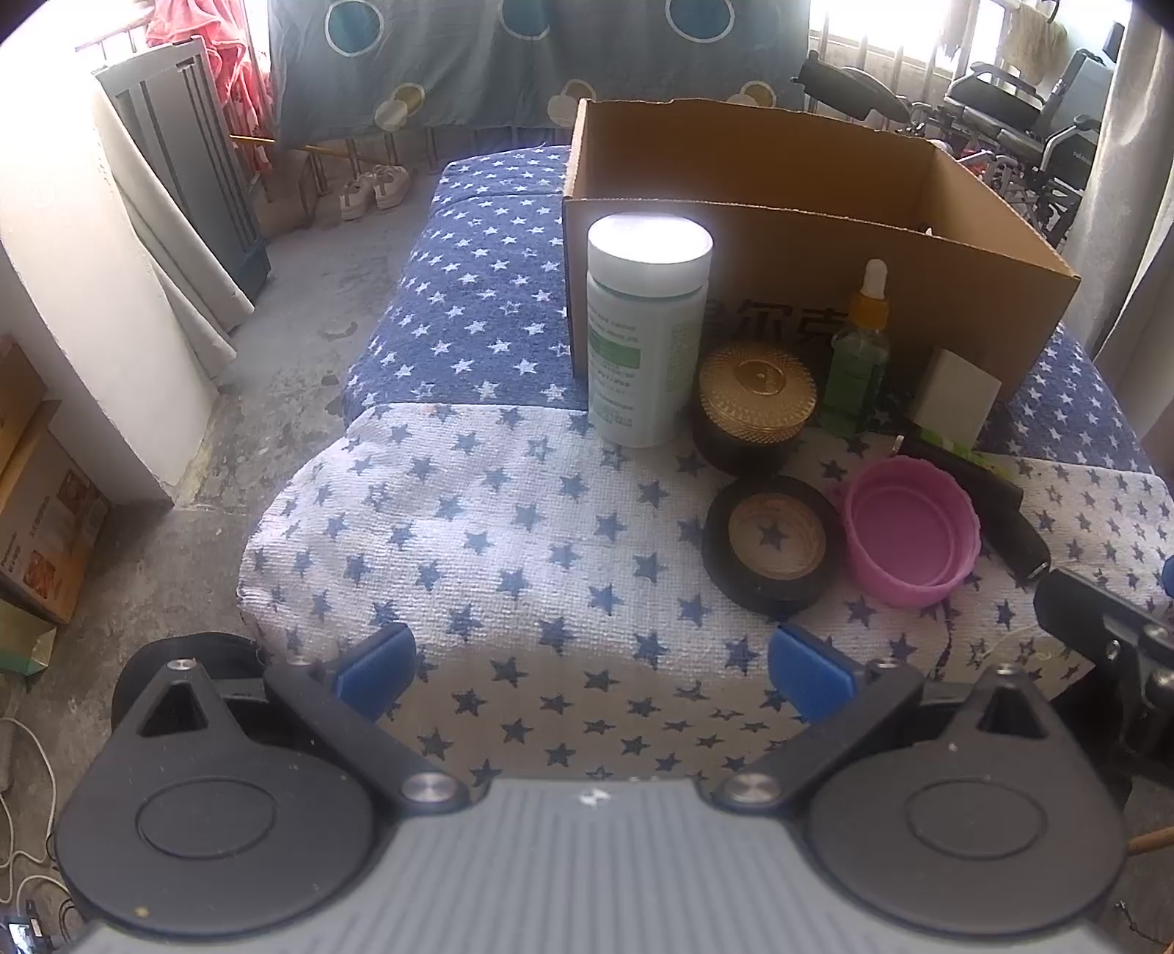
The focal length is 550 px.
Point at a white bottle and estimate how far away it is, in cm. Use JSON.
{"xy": [646, 330], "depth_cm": 21.4}
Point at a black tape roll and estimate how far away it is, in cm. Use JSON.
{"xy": [773, 543], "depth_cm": 23.3}
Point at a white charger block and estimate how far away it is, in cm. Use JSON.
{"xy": [954, 397], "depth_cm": 25.3}
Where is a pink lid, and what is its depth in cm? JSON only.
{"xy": [909, 540], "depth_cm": 23.3}
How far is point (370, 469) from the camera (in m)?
0.262
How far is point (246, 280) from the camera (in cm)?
118.4
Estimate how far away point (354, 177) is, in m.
1.548
